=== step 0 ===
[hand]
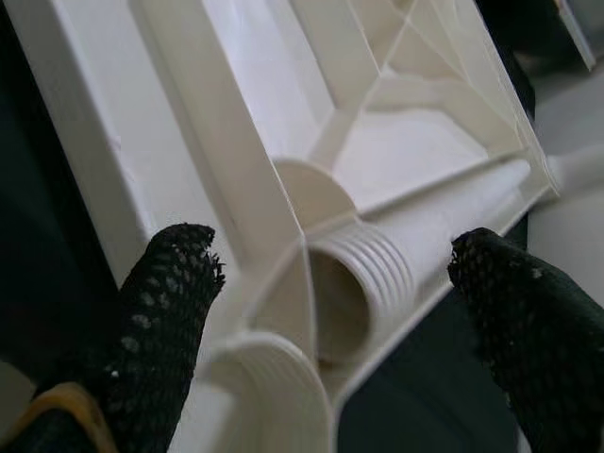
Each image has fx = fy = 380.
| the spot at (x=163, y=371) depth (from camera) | 65mm |
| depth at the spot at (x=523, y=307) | 73mm |
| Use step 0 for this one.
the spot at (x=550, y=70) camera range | 813mm |
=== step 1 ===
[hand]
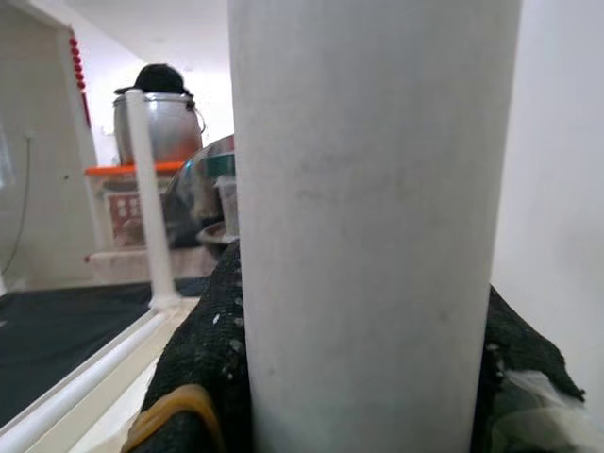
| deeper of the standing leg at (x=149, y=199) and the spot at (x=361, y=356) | the standing leg at (x=149, y=199) |
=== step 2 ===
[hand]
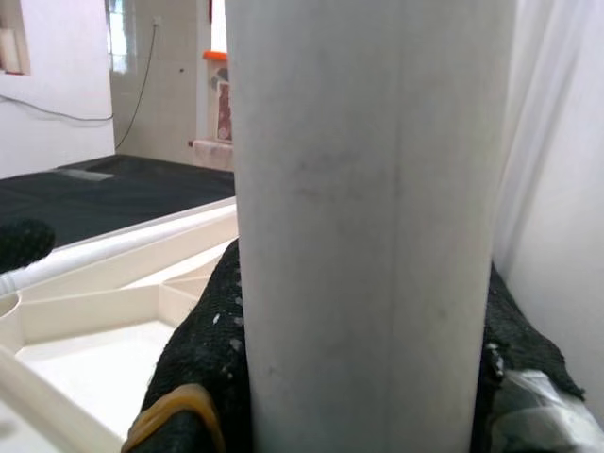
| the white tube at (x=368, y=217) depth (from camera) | 55mm |
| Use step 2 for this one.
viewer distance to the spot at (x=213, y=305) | 67mm |
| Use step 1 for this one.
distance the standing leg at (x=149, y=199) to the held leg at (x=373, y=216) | 688mm |
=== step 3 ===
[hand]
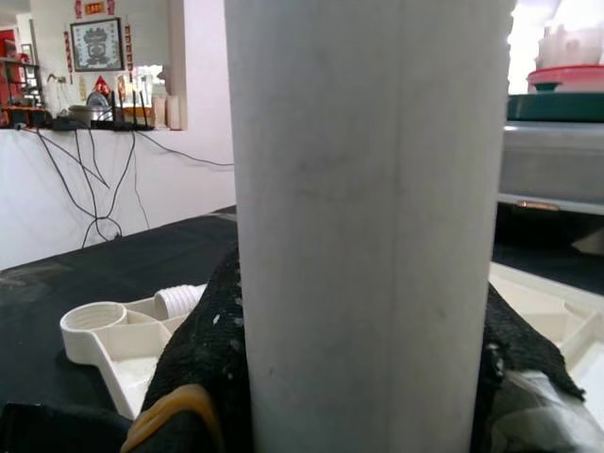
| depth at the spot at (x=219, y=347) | 61mm |
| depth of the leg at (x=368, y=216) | 55mm |
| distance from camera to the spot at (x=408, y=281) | 56mm |
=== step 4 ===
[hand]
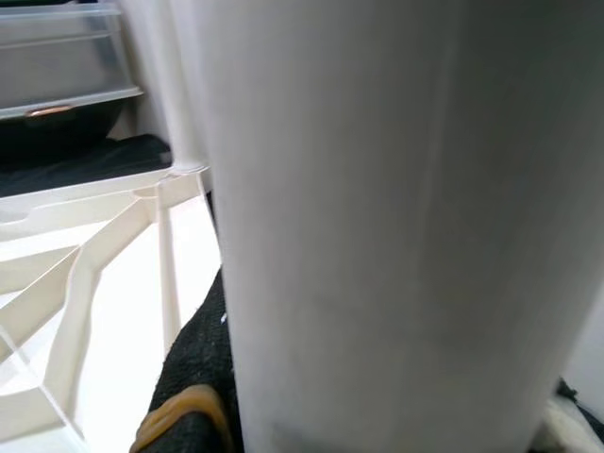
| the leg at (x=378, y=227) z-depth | 49mm |
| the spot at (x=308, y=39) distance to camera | 44mm |
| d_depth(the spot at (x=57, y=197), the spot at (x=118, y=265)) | 105mm |
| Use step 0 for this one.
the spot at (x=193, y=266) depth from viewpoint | 80mm |
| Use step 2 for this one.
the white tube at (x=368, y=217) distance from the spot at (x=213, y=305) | 32mm |
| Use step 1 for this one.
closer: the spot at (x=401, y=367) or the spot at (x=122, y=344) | the spot at (x=401, y=367) |
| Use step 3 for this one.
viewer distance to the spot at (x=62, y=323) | 327mm |
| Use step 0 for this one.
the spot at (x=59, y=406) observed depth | 51mm |
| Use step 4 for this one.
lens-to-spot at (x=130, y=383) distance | 219mm |
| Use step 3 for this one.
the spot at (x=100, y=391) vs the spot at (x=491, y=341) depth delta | 228mm |
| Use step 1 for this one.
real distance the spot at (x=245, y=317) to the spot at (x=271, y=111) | 32mm |
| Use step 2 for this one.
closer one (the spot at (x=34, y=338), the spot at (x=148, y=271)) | the spot at (x=34, y=338) |
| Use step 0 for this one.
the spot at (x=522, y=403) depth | 69mm |
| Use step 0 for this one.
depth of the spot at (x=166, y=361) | 66mm |
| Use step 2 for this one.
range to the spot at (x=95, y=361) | 286mm |
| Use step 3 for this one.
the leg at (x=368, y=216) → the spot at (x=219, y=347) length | 31mm |
